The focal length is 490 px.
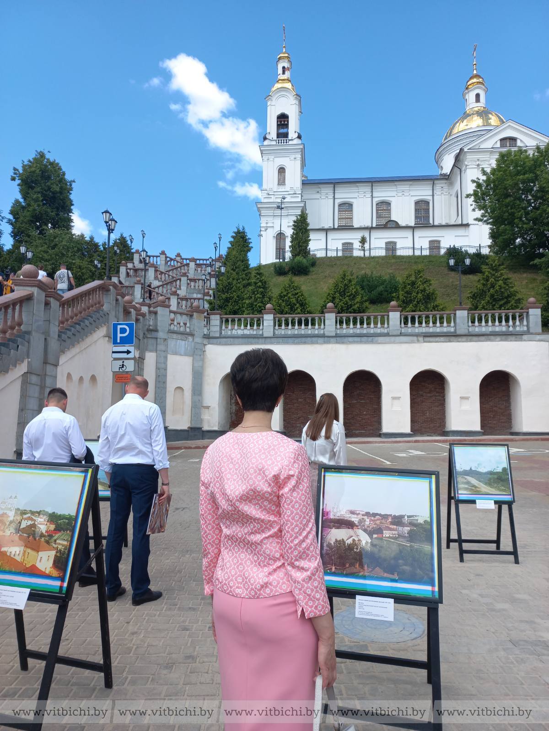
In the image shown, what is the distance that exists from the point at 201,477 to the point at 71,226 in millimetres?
64275

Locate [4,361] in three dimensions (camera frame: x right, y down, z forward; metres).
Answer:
(-5.99, -0.09, 10.88)

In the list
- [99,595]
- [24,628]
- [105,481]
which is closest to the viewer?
[99,595]

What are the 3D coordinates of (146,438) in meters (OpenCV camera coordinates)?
(-1.36, 0.78, 5.21)

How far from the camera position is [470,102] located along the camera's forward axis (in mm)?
74000

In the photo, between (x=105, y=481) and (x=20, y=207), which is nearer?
(x=105, y=481)

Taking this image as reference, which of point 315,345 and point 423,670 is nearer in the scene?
point 423,670

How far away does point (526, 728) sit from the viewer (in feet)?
10.5

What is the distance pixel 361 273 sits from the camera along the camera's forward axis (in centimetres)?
5075

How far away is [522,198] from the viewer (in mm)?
46719

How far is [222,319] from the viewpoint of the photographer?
1108 inches

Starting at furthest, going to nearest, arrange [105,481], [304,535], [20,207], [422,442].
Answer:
[20,207] → [422,442] → [105,481] → [304,535]

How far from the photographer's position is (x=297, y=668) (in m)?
2.06

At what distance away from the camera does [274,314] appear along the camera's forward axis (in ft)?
93.4

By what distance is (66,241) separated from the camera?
51.8 metres

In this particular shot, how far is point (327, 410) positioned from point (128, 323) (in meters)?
7.97

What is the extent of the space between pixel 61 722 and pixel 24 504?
57.0 inches

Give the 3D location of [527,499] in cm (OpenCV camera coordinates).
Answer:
(541, 287, 1049)

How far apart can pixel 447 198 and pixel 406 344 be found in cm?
5293

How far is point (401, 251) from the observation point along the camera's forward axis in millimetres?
63062

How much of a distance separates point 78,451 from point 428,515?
3965 millimetres

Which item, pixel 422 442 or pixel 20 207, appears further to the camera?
pixel 20 207

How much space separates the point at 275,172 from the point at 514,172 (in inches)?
1276
